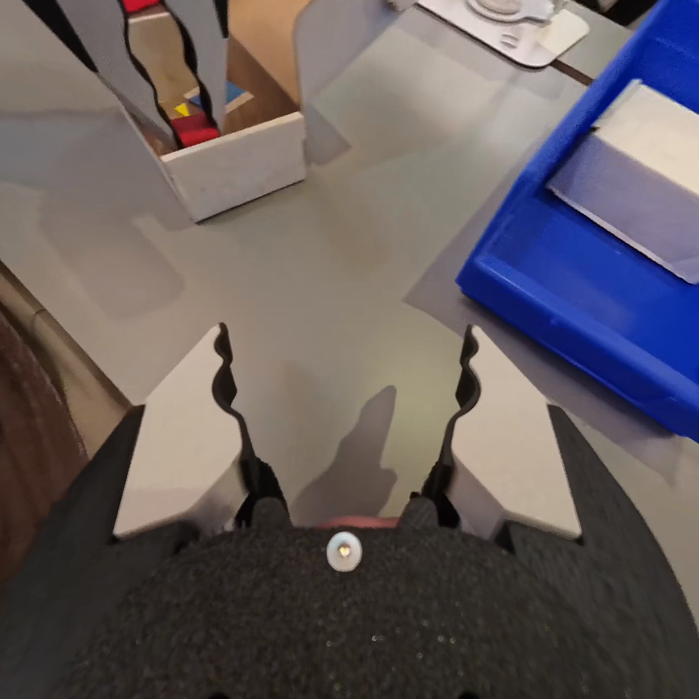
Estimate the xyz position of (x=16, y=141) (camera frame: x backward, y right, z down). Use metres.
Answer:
(-0.249, -0.283, -0.176)

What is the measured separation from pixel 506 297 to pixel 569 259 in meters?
0.121

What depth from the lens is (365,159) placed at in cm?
28.0

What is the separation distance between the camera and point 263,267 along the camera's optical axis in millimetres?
229

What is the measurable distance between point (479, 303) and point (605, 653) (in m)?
0.200

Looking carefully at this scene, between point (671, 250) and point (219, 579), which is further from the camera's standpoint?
point (671, 250)

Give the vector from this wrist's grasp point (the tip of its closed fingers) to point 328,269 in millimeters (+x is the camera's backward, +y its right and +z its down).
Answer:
(-82, -16, -48)

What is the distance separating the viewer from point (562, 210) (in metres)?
0.276

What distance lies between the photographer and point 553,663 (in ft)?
0.127

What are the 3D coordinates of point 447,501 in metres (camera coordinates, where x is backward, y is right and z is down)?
(-0.181, 0.060, 0.093)

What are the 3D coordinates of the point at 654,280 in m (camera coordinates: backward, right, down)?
(-0.256, 0.266, -0.060)

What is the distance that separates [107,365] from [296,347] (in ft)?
0.402

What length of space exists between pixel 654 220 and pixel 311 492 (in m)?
0.343

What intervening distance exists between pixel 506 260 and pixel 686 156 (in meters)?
0.154

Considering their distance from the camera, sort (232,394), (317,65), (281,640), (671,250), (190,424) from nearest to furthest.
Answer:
(281,640) → (190,424) → (232,394) → (317,65) → (671,250)

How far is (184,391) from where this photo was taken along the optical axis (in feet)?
0.293

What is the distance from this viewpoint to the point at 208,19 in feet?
0.528

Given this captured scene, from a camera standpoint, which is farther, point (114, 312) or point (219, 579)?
point (114, 312)

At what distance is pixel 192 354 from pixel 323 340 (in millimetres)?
114

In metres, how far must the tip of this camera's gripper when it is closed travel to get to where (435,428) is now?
0.101

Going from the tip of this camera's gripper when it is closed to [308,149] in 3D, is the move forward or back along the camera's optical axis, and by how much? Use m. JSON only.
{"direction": "forward", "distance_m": 0.126}

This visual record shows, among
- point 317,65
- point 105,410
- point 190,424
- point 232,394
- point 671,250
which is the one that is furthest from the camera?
point 671,250

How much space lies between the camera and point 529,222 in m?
0.267

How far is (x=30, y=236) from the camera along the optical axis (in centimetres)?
22.0

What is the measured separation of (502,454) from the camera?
0.070 m

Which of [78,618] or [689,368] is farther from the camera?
[689,368]

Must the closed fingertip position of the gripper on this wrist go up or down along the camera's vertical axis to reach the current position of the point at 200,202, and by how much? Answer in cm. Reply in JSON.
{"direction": "up", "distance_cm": 9.7}
